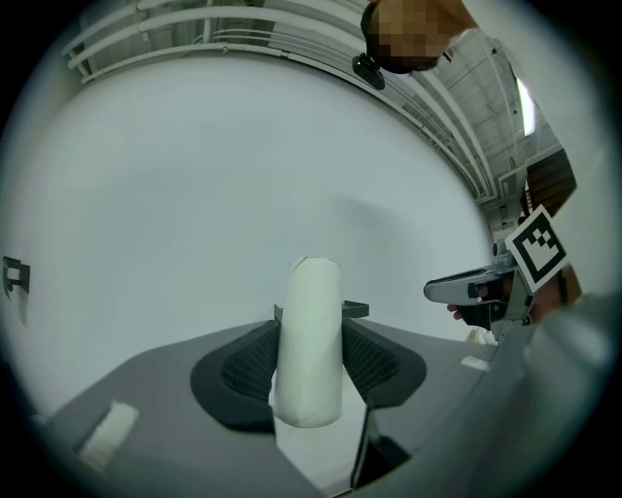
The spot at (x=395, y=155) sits 62.2 cm from the camera.
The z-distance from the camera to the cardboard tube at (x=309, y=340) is 9.2 cm.
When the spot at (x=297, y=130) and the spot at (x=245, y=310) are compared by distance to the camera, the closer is the spot at (x=245, y=310).
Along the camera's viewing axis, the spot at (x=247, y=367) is 6.5 cm out.
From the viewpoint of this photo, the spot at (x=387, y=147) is 61.5 cm away.
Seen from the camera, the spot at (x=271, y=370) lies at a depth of 9.2 cm.
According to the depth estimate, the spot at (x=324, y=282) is 10.9 cm from the camera.
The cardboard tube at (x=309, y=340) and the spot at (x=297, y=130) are 55.1 cm apart.
